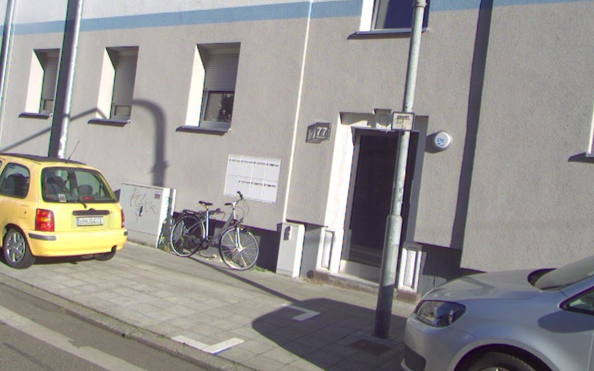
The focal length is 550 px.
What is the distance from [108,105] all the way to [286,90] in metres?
4.62

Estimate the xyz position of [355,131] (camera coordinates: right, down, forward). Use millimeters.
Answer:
(916, -811, 8723)

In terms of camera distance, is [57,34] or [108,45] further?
[57,34]

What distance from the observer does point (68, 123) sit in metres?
11.4

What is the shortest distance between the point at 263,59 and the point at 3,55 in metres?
7.77

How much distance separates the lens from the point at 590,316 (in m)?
3.53

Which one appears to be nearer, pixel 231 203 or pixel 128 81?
pixel 231 203

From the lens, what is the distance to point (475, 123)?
295 inches

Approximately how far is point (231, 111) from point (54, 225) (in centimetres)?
432

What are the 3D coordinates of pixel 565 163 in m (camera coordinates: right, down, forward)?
(3.26, -0.26, 6.90)

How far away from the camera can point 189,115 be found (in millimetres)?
10017

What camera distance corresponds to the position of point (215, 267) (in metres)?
8.60

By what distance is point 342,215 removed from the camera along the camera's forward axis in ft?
28.2

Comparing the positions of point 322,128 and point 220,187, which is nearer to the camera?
point 322,128

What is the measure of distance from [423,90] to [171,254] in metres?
4.87

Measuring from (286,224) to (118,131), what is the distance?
433 centimetres

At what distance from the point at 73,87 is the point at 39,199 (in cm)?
536

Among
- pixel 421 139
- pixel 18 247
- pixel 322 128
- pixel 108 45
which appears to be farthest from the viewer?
pixel 108 45

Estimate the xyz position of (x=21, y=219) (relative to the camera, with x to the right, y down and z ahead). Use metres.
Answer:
(-3.50, 0.42, 6.74)

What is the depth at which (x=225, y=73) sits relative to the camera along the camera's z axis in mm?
10062

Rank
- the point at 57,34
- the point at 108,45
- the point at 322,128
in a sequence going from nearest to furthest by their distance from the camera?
the point at 322,128
the point at 108,45
the point at 57,34

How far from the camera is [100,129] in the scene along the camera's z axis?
36.4 ft

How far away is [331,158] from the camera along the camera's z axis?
8500 mm
